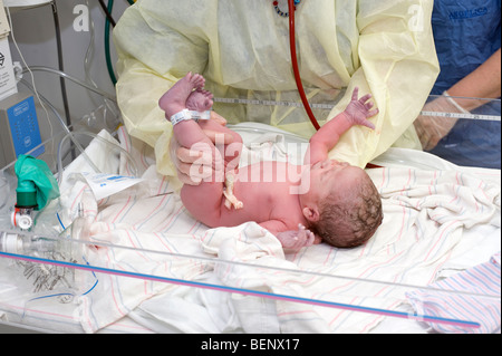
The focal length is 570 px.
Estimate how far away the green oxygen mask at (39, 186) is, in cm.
125.6
